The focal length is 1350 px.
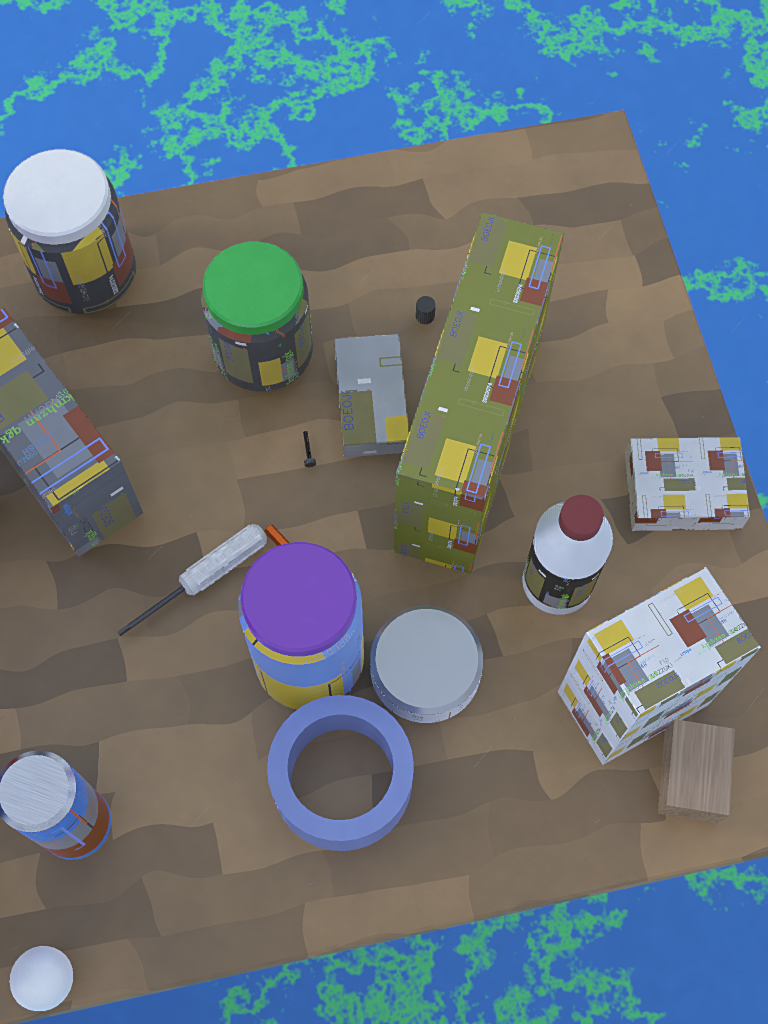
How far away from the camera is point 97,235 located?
1.072m

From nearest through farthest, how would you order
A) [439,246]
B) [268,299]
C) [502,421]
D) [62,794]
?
1. [62,794]
2. [502,421]
3. [268,299]
4. [439,246]

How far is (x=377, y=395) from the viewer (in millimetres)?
1104

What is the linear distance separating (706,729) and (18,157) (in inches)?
61.01

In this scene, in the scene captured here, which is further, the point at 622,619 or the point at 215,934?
the point at 215,934

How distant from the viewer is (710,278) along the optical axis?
2023 mm

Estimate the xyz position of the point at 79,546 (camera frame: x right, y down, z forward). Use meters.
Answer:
(-0.240, 0.027, 1.061)

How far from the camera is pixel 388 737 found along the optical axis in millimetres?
972

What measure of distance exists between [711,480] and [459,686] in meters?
0.266

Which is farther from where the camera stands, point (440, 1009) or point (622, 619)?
point (440, 1009)

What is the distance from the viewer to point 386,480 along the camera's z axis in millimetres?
1102

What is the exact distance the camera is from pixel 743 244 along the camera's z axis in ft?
6.713

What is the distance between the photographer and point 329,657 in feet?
2.981

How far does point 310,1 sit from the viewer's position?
2.223 metres

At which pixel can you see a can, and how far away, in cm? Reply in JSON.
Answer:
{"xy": [53, 805], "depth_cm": 86.8}

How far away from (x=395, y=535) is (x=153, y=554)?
19.7 centimetres

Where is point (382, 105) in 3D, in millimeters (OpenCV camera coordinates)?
(-2, -647, 2143)

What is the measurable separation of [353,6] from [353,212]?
116.5 cm
